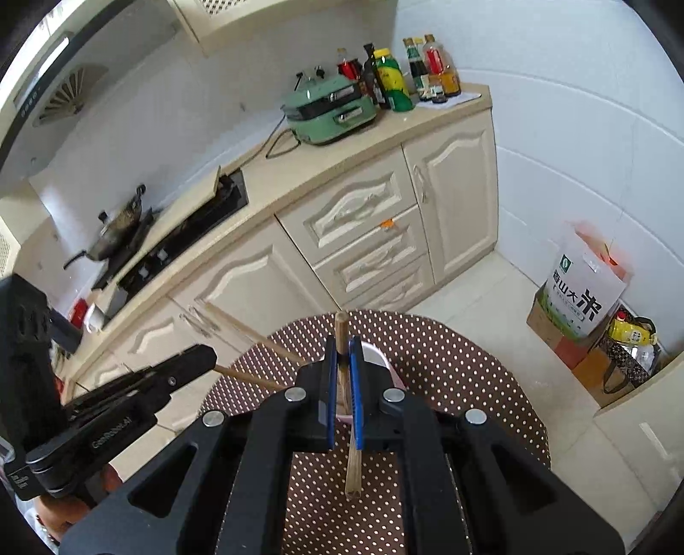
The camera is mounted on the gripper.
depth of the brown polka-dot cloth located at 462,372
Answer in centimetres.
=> 28.8 cm
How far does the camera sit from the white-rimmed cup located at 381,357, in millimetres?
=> 238 mm
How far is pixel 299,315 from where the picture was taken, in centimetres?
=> 89.3 cm
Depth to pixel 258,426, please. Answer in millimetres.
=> 62 mm
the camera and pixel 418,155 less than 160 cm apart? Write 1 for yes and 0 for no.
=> 1
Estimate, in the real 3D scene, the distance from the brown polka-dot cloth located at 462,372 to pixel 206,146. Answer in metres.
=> 1.153 m
